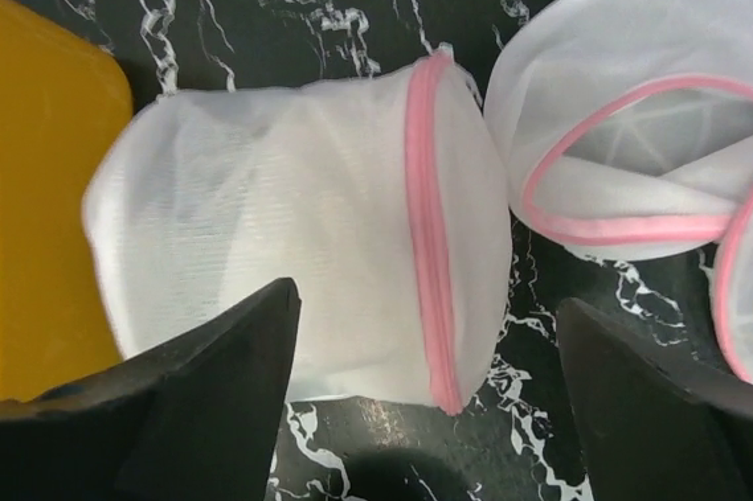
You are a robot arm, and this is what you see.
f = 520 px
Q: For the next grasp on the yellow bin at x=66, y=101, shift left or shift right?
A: Left
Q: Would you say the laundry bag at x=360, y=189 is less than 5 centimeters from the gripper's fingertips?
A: No
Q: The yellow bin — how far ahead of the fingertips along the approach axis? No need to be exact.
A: 17 centimeters
